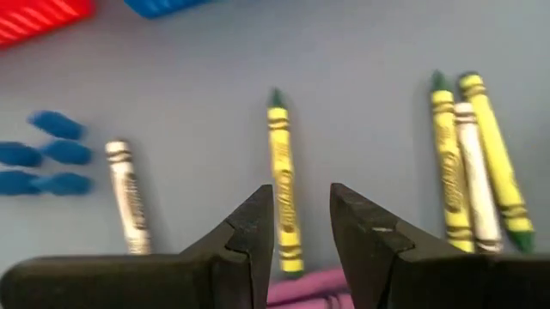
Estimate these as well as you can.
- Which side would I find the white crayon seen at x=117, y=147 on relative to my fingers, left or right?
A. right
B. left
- B
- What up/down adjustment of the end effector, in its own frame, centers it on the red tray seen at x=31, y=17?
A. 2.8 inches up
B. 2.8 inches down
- A
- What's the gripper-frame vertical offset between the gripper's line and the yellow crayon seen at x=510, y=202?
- 0.4 inches down
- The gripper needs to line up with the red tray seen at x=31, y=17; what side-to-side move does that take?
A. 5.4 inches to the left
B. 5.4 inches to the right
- A
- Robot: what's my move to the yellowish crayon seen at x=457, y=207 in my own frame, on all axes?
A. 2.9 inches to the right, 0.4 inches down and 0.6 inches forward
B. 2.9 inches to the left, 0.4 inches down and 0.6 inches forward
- A
